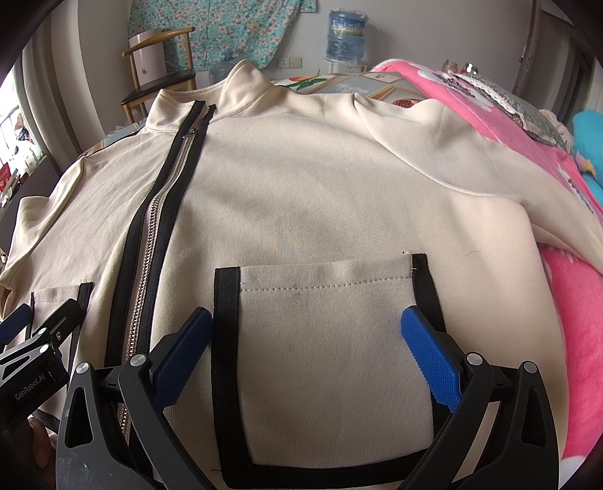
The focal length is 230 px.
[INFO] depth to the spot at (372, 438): 3.0 in.
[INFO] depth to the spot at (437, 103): 7.7 in.
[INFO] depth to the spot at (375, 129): 7.5 in.
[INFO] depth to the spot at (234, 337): 4.1 in.
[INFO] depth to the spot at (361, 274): 4.9 in.
